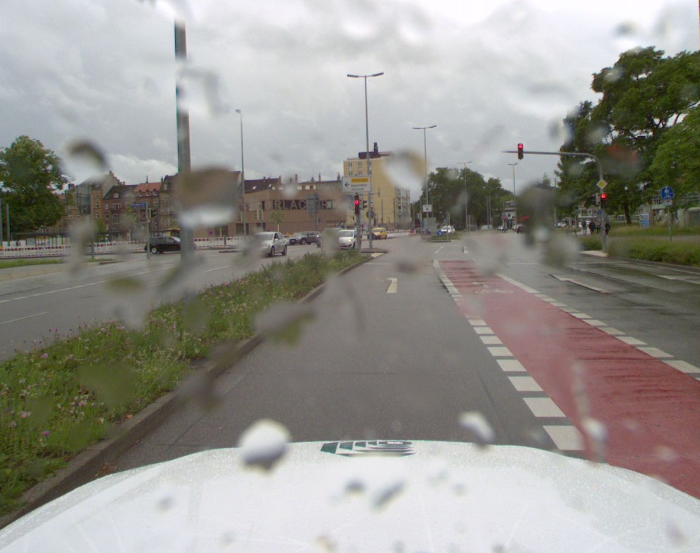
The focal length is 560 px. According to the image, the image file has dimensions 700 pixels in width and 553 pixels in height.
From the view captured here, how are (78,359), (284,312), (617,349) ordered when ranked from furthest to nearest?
(284,312)
(617,349)
(78,359)

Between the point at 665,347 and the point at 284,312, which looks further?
the point at 284,312

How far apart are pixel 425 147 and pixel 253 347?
54.2 m

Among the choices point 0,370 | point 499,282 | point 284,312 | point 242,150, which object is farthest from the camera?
point 242,150

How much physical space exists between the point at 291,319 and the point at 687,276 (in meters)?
12.3

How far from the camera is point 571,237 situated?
125 feet

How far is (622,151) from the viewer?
5667cm

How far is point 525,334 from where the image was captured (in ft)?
25.8

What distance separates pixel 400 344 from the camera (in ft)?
24.1

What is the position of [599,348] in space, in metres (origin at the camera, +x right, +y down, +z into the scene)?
(3.09, 0.86, 6.92)

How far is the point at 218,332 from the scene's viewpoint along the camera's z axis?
760 cm

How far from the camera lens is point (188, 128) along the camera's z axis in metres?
8.16

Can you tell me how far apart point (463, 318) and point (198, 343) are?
15.5ft

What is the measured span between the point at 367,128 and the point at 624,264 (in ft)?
73.9

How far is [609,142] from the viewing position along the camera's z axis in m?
56.8

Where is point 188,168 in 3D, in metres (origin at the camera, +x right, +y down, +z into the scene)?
(-2.38, -1.59, 8.15)

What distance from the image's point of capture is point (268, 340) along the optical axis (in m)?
7.83

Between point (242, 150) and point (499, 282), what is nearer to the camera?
point (499, 282)

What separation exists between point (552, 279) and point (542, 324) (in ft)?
25.7

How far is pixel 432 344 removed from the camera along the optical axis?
293 inches

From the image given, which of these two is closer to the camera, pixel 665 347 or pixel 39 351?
pixel 39 351

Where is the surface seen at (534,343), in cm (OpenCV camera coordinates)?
(241, 85, 730)

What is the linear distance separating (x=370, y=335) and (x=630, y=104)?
57.2m
